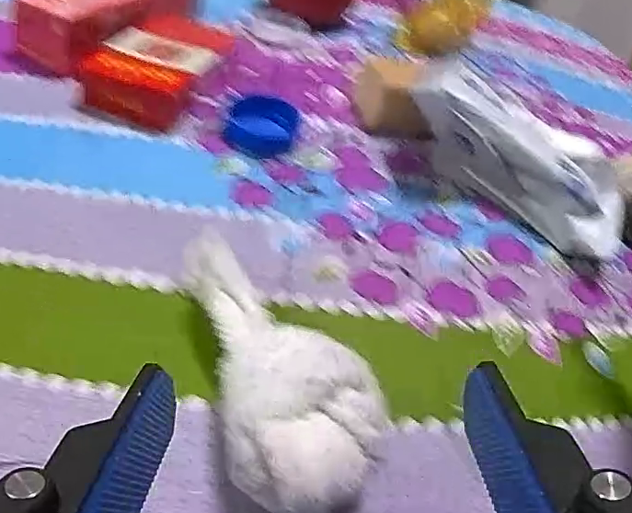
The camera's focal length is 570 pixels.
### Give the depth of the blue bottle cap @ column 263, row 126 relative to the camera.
28.3 cm.

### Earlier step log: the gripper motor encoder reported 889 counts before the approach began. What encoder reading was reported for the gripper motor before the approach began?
The gripper motor encoder reported 889 counts.

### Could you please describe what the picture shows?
The picture shows a gripper with blue-padded jaws over a fluffy white object on a striped floral cloth, with red boxes, a round blue item, a tan object and a white packet further back.

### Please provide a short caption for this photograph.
A fluffy white object lies between gripper jaws above a colourful floral tablecloth.

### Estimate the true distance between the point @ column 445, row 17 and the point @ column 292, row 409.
37.5 cm.

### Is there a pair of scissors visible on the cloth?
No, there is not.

